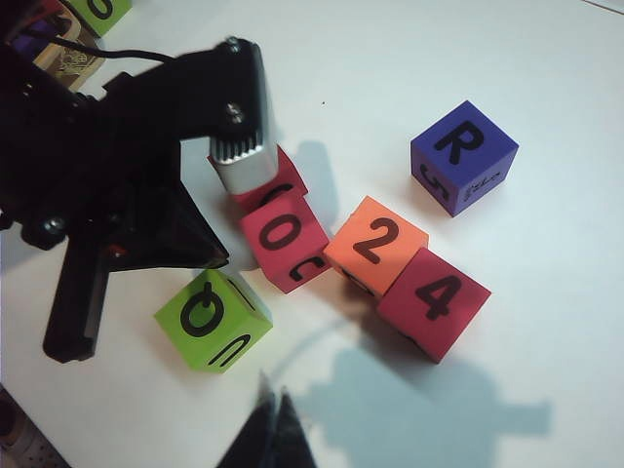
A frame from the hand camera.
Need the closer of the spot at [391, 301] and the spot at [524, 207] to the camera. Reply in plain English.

The spot at [391, 301], it seems.

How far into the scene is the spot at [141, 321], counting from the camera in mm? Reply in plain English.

The camera is 363 millimetres from the spot at [141, 321].

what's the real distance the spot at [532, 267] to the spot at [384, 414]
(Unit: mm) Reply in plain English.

Straight line: 147 millimetres.

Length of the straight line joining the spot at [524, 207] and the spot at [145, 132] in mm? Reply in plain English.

It comes to 272 millimetres.

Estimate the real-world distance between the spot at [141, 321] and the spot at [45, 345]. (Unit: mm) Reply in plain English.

Around 204 millimetres, point to point.

